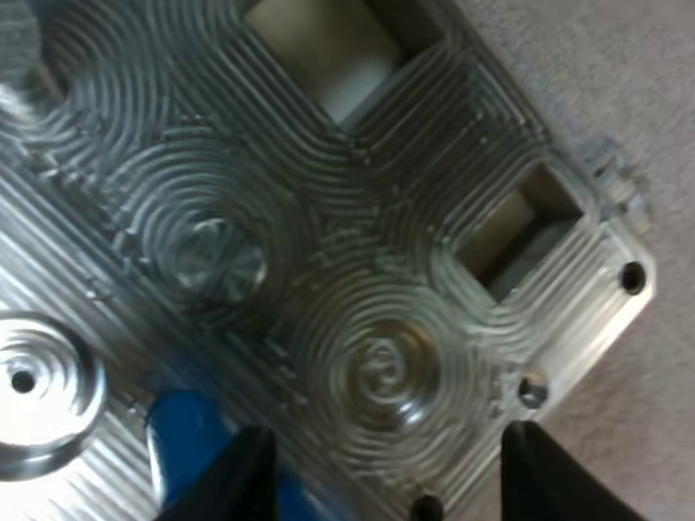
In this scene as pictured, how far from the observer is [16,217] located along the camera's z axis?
6.39 inches

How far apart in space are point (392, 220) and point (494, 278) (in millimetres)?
40

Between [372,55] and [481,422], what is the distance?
111 millimetres

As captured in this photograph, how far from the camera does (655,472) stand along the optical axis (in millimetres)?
292

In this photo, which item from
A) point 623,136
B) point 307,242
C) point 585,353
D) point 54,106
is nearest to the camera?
point 54,106

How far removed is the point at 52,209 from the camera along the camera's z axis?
16.4 centimetres

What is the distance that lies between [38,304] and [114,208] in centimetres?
2.8

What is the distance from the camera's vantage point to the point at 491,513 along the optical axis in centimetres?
26.8

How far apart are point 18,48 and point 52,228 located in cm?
5.3

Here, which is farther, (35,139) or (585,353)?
(585,353)

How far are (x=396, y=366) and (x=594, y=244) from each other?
0.07 meters

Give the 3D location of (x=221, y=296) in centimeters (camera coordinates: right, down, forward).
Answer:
(-3.2, 0.9, 17.7)

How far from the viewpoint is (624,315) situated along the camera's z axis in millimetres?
215

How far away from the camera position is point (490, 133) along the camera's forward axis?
0.20 m

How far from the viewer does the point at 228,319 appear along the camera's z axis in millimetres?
178

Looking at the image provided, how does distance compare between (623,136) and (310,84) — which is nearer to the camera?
(310,84)

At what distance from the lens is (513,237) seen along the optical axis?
0.22 m

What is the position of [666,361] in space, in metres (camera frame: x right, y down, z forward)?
(0.132, 0.042, 0.291)

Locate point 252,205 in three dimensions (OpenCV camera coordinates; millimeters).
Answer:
(-24, -14, 177)

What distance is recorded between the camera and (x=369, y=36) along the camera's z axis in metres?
0.21

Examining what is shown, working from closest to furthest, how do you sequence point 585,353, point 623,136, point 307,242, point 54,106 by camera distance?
point 54,106, point 307,242, point 585,353, point 623,136

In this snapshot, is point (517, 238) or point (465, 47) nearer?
point (465, 47)

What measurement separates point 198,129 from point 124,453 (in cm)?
8.2
